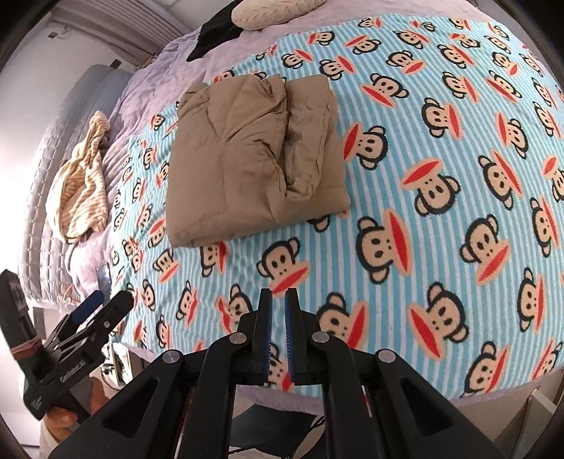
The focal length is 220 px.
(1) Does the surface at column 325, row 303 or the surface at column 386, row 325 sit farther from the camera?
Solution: The surface at column 325, row 303
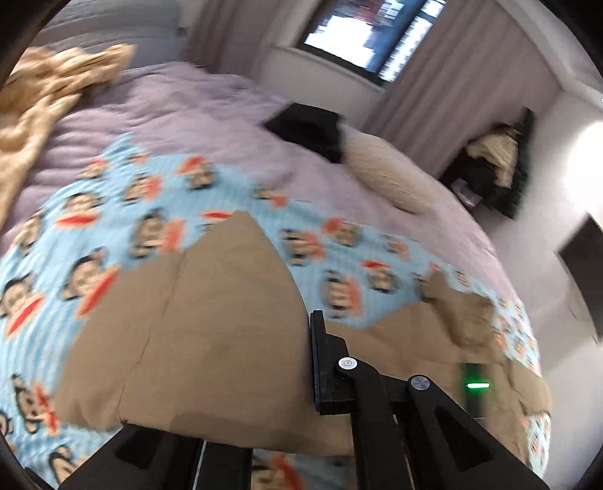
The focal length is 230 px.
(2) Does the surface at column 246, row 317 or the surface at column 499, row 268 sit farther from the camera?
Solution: The surface at column 499, row 268
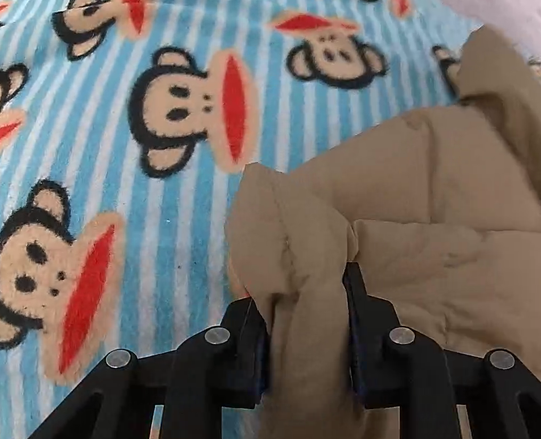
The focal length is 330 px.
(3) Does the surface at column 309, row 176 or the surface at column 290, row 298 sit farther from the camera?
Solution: The surface at column 309, row 176
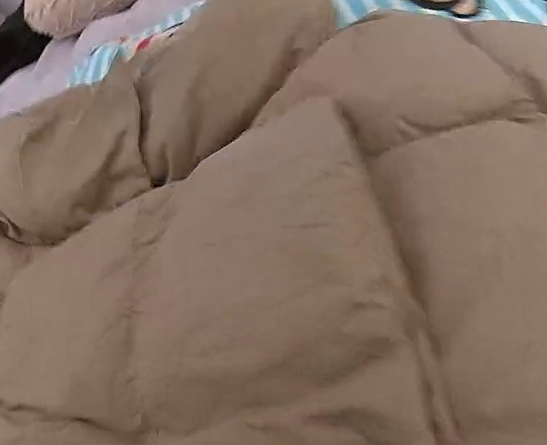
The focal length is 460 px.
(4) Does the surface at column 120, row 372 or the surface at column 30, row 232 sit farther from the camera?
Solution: The surface at column 30, row 232
